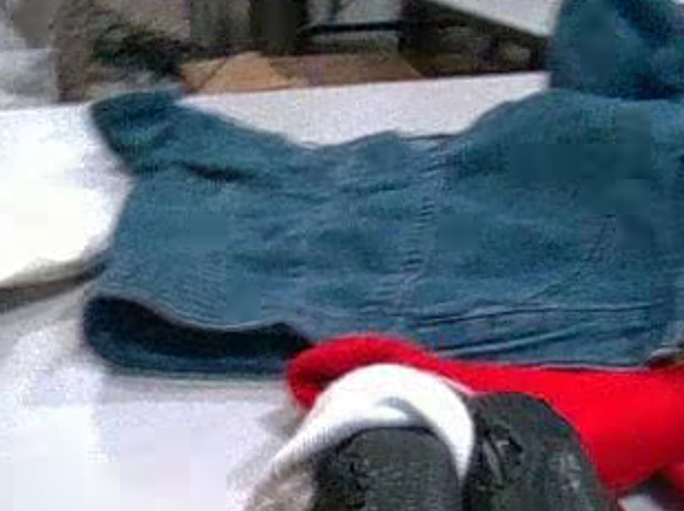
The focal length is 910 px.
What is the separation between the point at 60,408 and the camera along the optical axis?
0.345 metres

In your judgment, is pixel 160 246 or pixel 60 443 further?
pixel 160 246

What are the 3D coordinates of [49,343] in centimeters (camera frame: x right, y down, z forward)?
(-12.5, 3.9, 39.1)

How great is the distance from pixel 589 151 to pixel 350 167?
0.194 m

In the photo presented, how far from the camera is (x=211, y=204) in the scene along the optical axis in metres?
0.532

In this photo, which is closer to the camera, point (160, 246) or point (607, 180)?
point (607, 180)

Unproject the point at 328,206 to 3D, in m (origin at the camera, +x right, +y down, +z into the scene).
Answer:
(-0.007, -0.025, 0.502)

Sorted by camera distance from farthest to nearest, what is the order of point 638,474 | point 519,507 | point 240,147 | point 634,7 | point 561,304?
1. point 240,147
2. point 634,7
3. point 561,304
4. point 638,474
5. point 519,507

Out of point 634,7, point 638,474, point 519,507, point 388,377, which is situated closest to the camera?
point 519,507

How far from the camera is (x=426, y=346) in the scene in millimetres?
354

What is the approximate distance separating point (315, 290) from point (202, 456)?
0.108m

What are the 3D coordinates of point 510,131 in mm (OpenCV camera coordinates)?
(85, -61, 461)

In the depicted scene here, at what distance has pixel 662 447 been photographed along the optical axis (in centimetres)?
28.2

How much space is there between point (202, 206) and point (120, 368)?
171 millimetres

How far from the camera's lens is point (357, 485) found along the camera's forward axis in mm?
71

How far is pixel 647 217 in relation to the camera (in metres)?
0.366

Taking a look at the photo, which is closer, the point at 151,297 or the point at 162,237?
the point at 151,297

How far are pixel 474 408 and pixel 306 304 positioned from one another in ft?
1.002

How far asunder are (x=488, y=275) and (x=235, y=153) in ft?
0.864

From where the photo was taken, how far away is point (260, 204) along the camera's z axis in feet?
1.747

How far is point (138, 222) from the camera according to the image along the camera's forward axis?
1.675 feet

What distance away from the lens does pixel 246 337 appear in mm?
381

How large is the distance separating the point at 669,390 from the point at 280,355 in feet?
0.507
